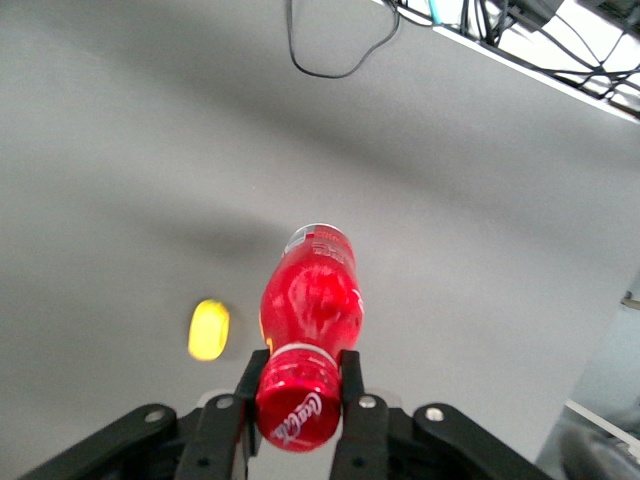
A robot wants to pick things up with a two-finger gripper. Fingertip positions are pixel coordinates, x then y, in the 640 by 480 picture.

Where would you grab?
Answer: [[188, 323], [235, 329]]

